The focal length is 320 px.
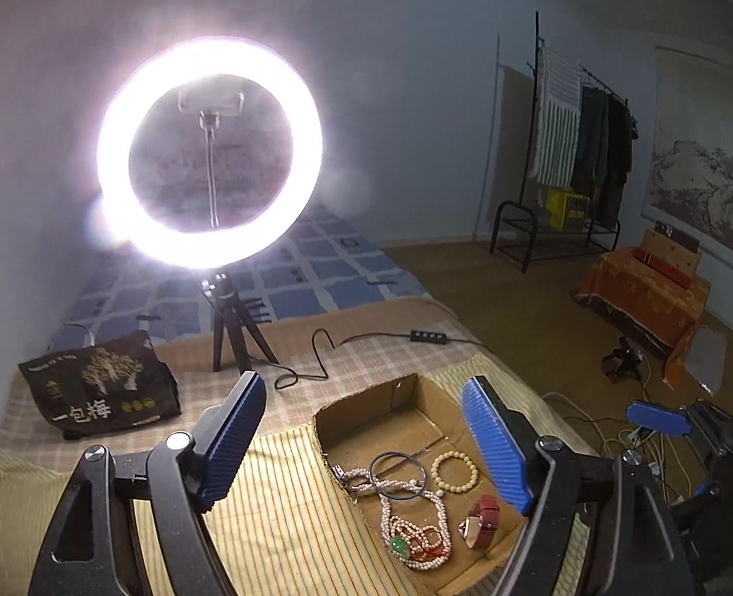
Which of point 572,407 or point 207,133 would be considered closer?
point 207,133

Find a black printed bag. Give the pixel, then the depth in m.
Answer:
[99,387], 0.303 m

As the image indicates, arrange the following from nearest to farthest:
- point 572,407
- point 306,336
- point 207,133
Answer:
point 207,133, point 306,336, point 572,407

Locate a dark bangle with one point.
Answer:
(374, 476)

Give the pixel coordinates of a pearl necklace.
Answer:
(386, 515)

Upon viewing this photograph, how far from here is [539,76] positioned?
1335 millimetres

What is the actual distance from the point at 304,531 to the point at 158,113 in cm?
47.1

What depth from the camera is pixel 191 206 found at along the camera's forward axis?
11.97 inches

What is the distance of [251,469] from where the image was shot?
331 mm

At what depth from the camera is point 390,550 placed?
21.3 cm

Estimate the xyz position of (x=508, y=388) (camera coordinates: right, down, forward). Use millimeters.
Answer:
(238, 151, 476)

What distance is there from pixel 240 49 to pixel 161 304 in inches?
24.66

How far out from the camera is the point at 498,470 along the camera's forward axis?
0.265 ft

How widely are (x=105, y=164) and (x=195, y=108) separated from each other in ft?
0.373

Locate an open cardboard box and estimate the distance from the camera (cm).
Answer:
(360, 402), 39.1 cm

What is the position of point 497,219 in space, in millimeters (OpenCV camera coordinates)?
(867, -514, 1913)

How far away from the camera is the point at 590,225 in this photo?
2306mm

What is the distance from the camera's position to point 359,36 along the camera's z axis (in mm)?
1263

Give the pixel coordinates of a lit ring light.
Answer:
[209,250]

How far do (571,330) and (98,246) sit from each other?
6.582 ft

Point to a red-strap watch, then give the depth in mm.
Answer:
[485, 515], 239 mm

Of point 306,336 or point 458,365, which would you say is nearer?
point 458,365

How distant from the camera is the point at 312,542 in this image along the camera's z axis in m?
0.259
